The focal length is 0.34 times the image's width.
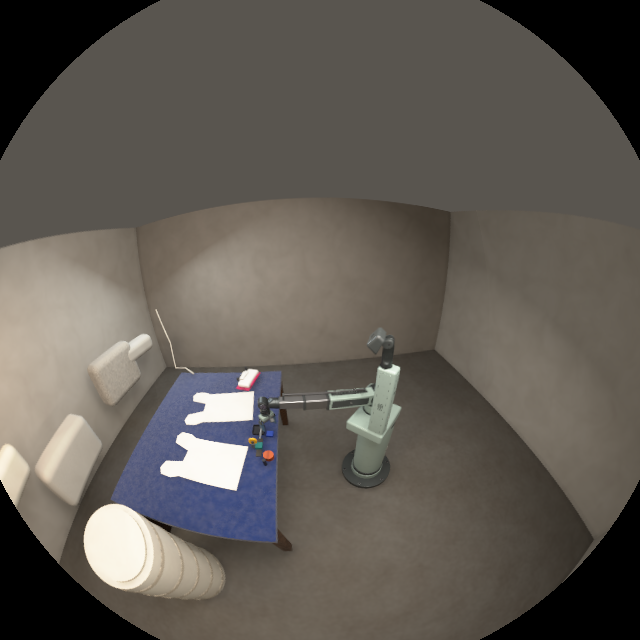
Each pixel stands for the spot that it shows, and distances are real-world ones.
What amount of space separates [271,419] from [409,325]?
9.977 ft

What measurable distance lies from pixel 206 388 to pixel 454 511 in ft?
8.647

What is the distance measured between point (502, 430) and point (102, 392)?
4.717 m

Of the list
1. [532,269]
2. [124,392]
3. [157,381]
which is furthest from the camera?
[157,381]

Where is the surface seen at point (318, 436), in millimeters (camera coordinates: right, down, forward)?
(-17, 1305, 2174)

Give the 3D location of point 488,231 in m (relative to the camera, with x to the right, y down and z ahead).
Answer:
(2.313, -1.215, 2.147)

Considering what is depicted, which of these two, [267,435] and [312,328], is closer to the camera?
[267,435]

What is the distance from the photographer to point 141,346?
206.9 centimetres

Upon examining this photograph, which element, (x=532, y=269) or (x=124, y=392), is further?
(x=124, y=392)

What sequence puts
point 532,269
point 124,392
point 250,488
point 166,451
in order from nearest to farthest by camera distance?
point 250,488, point 166,451, point 532,269, point 124,392

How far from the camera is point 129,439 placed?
170.3 cm

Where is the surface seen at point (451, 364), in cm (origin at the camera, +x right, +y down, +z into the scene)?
(233.2, 78.9, 327.9)

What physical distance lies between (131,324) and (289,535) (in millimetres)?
3421

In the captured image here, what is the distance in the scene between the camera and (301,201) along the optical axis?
2653mm

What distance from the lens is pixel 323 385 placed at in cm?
304.1

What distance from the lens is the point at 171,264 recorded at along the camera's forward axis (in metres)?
2.720

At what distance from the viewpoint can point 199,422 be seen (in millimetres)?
1414

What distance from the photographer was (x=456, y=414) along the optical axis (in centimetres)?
223.7

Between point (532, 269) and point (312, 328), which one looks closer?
point (532, 269)

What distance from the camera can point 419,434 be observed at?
2.062 meters

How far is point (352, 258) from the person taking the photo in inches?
119.33

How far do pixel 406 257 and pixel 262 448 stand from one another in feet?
10.331

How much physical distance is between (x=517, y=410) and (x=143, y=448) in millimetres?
3921
